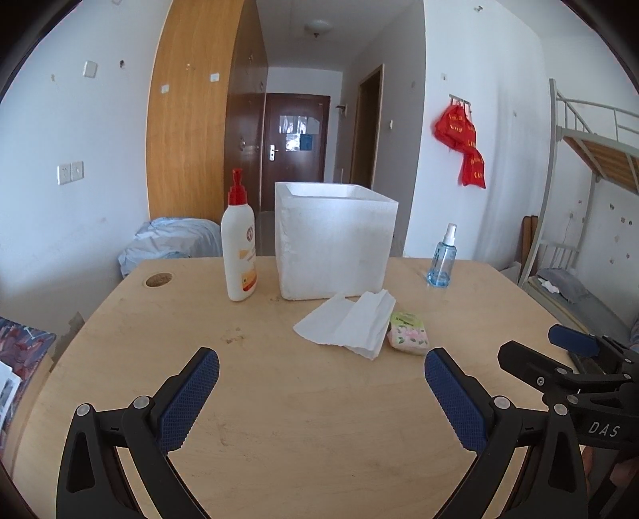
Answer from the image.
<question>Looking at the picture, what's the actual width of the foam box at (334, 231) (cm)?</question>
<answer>17.5</answer>
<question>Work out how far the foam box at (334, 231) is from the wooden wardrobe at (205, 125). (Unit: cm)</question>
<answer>146.2</answer>
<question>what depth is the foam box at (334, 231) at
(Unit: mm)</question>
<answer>339</answer>
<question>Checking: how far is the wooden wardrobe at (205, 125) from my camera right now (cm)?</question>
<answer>121.0</answer>
